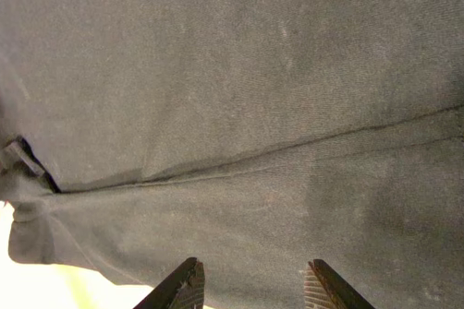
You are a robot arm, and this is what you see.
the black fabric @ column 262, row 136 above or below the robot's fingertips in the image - Above.
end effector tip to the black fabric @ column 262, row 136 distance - 8 cm.
